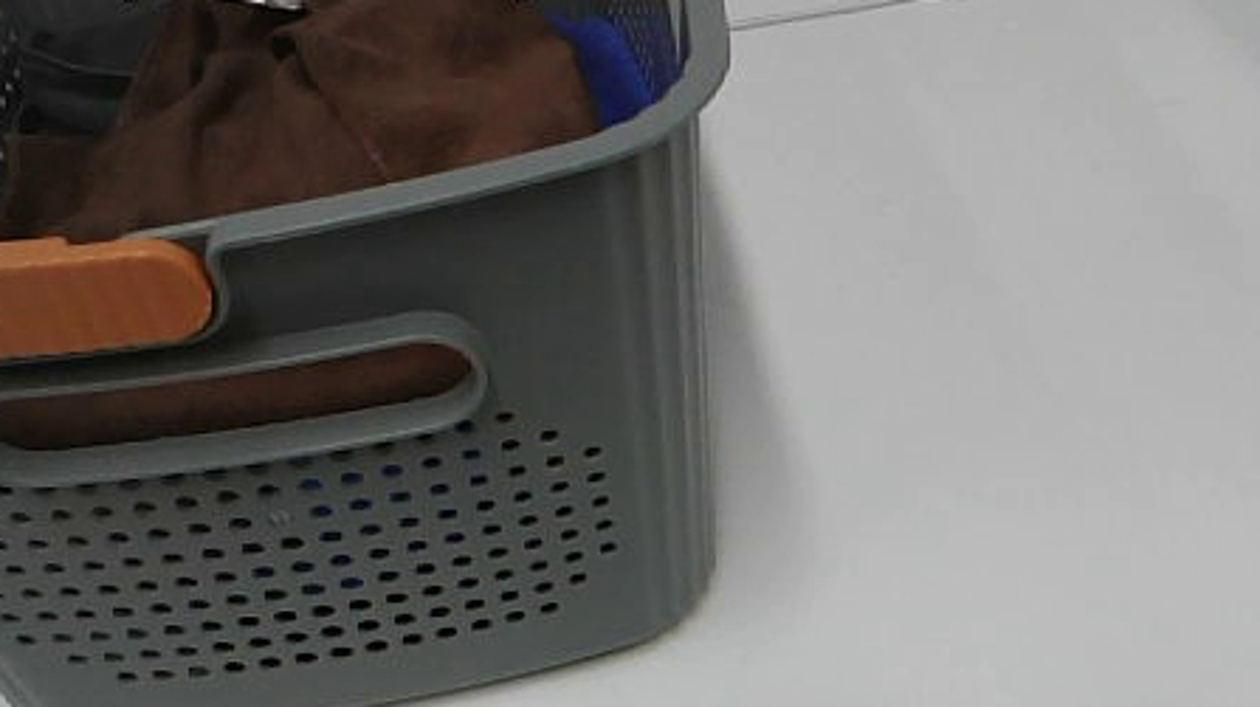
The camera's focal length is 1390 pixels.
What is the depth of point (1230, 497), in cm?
48.3
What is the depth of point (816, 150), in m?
0.631
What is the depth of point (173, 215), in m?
0.442
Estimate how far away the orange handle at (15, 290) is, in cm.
28.3
